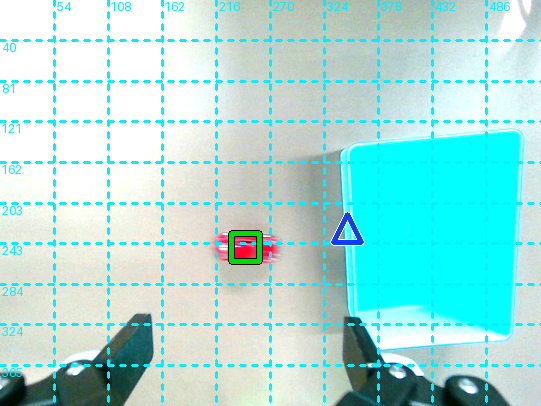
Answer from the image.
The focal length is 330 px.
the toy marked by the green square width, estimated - 1.9 inches
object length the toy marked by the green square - 4.5 inches
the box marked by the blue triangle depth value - 21.6 inches
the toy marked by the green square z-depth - 21.8 inches
